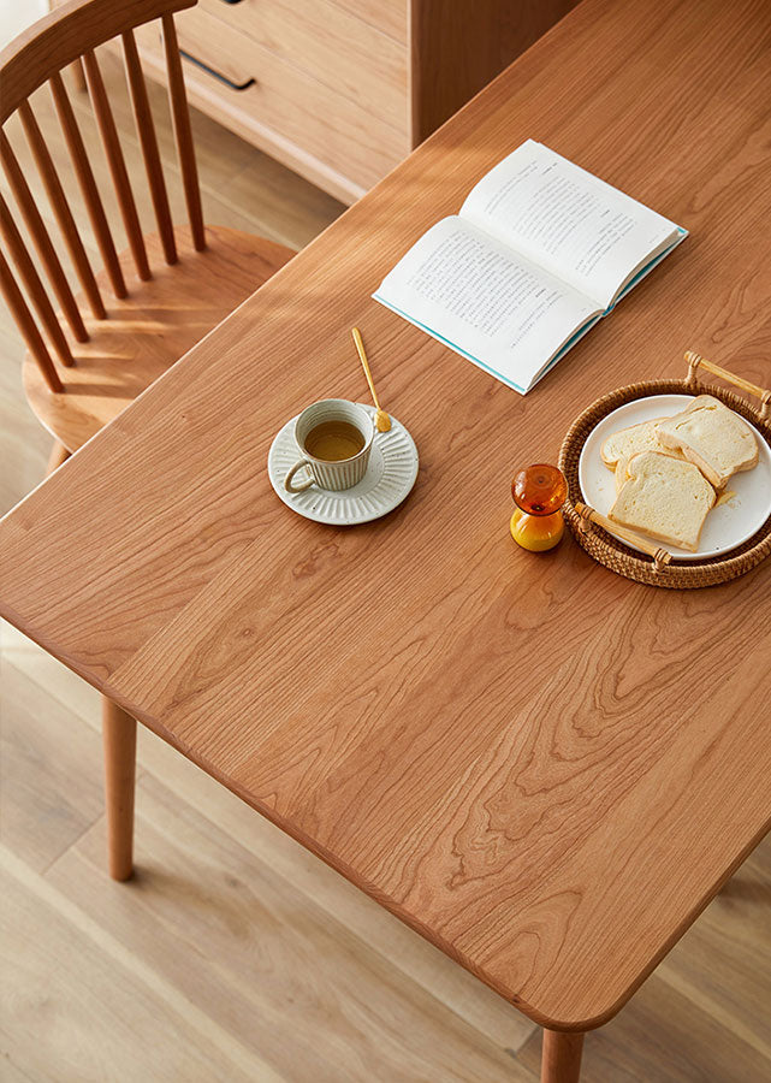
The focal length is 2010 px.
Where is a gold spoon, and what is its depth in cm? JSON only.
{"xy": [379, 414], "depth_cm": 194.3}
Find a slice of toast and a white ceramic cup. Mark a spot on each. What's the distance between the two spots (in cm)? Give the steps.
Slice of toast: at (664, 499), depth ~ 186.9 cm
White ceramic cup: at (324, 466), depth ~ 187.6 cm
Difference in the image plane ~ 31.8 cm
Depth difference = 187.6 - 186.9 = 0.7 cm
Distance = sqrt(difference in the image plane**2 + depth difference**2) = sqrt(31.8**2 + 0.7**2) = 31.8 cm
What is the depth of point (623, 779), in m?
1.762
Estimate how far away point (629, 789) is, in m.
1.755
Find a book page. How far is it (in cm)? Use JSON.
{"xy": [485, 302], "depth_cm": 202.6}
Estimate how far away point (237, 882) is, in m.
2.408
